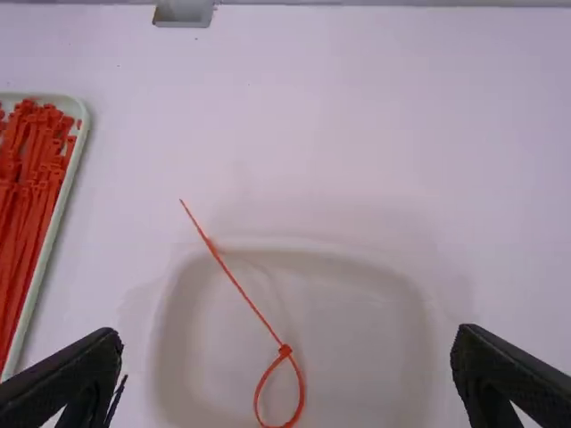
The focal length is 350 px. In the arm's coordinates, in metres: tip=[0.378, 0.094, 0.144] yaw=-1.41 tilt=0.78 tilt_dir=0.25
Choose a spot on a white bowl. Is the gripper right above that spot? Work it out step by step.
White bowl: pixel (375, 312)
Spot straight below the gripper: (311, 339)
Gap right in the image: about 0.048 m
Gap up in the image: about 0.019 m
Image right, in the arm's axes = (cos(yaw), sin(yaw)) = (cos(-1.41), sin(-1.41)) = (0.160, -0.987)
Image up, in the arm's axes = (-sin(yaw), cos(yaw)) = (0.987, 0.160)
Move = gap right * image right + gap up * image up = 0.048 * (0.160, -0.987) + 0.019 * (0.987, 0.160) = (0.026, -0.044) m
New position = tip + move = (0.378, 0.094) + (0.026, -0.044) = (0.404, 0.050) m
Distance to move = sqrt(0.026^2 + (-0.044)^2) = 0.051 m
Lined up (within 0.02 m)? 0.051 >= 0.02, so no
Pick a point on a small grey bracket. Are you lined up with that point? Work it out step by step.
Small grey bracket: pixel (183, 13)
Spot straight below the gripper: (311, 339)
Gap right in the image: about -0.129 m
Gap up in the image: about 0.332 m
Image right, in the arm's axes = (cos(yaw), sin(yaw)) = (cos(-1.41), sin(-1.41)) = (0.160, -0.987)
Image up, in the arm's axes = (-sin(yaw), cos(yaw)) = (0.987, 0.160)
Move = gap right * image right + gap up * image up = -0.129 * (0.160, -0.987) + 0.332 * (0.987, 0.160) = (0.307, 0.180) m
New position = tip + move = (0.378, 0.094) + (0.307, 0.180) = (0.685, 0.274) m
Distance to move = sqrt(0.307^2 + 0.180^2) = 0.356 m
Lined up (within 0.02 m)? 0.356 >= 0.02, so no
